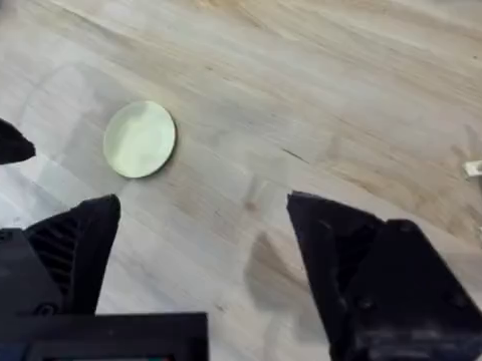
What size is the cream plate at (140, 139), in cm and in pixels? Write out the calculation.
Physical size ≈ 11.5 cm
Edges: (112, 167), (167, 111)
Size in pixels = √((167 - 112)² + (167 - 111)²) = 78 px
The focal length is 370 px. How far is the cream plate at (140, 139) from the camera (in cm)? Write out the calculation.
Depth = focal length × physical size / size in pixels = 370 × 11.5 / 78 = 54.6 cm
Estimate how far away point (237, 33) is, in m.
0.522
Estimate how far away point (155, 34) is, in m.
0.568
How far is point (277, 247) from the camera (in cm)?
44.4
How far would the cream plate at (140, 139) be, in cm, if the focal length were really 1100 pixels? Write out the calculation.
Depth = focal length × physical size / size in pixels = 1100 × 11.5 / 78 = 162.2 cm
